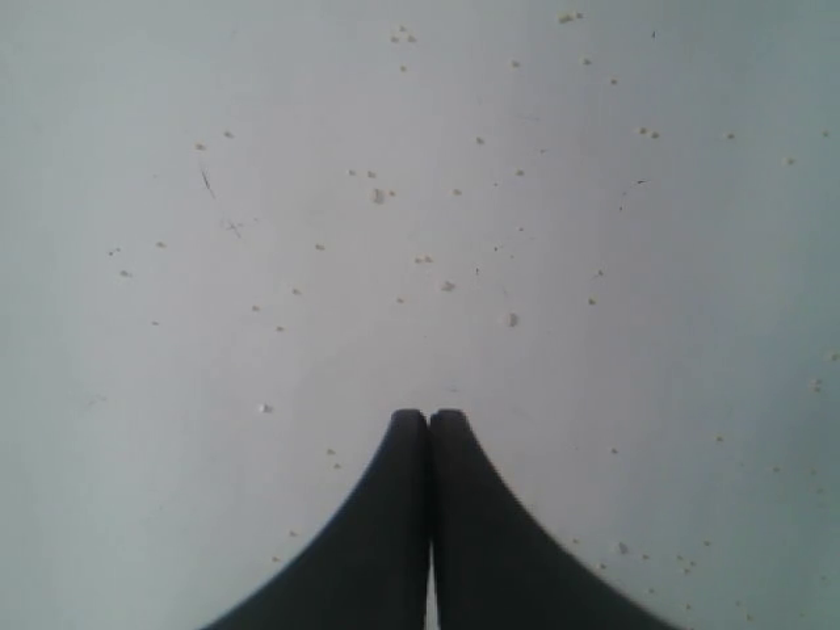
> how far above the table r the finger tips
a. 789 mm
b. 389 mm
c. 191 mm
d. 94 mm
d
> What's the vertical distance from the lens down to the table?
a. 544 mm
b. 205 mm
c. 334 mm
b
